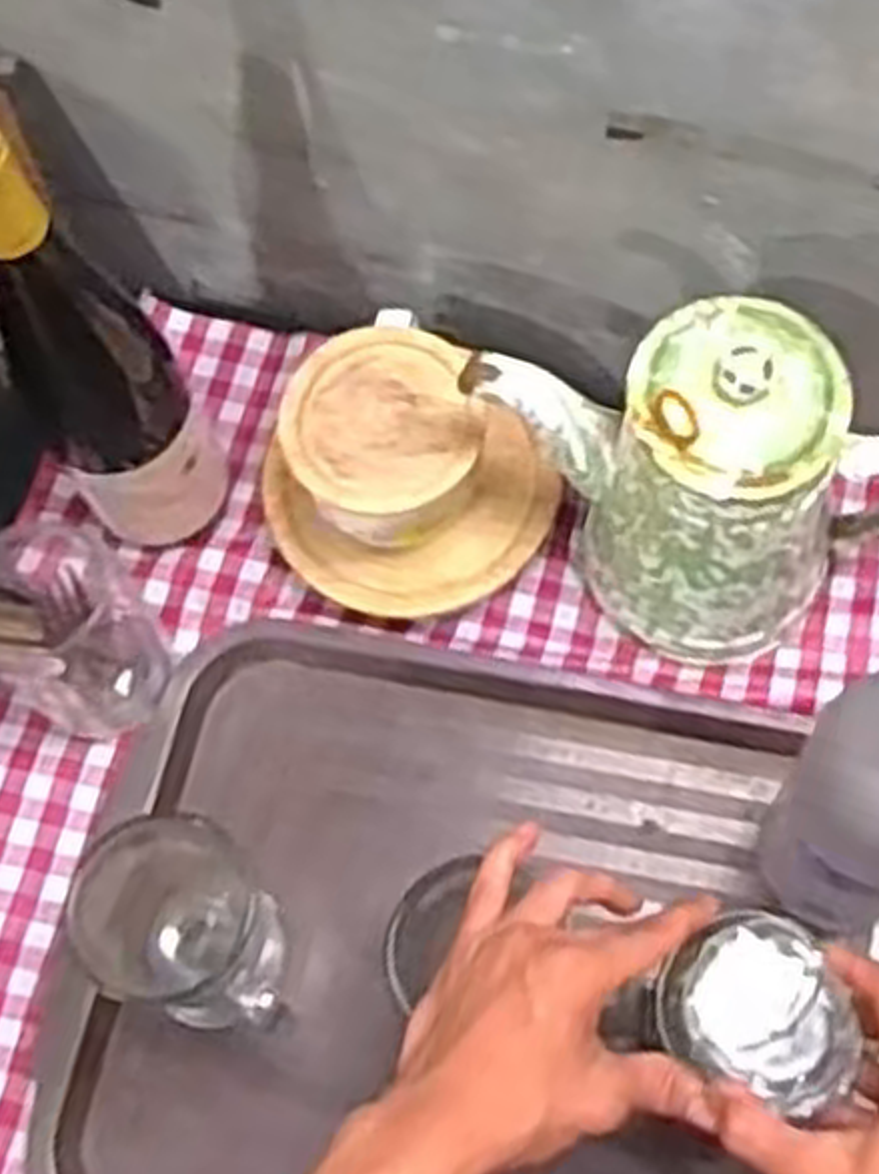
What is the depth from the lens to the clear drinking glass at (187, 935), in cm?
69.4
